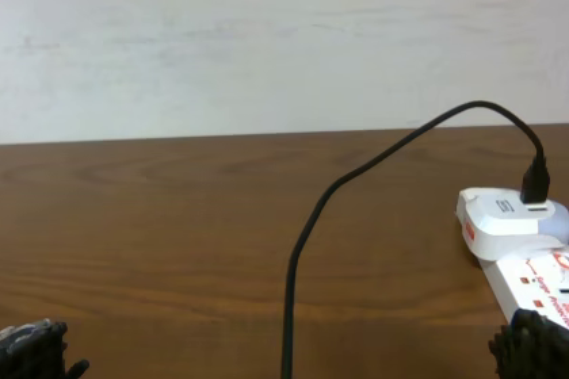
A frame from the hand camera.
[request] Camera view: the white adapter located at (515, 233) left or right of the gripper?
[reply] right
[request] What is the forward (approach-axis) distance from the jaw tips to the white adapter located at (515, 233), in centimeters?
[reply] 20.3
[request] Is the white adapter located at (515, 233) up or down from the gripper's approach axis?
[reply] down
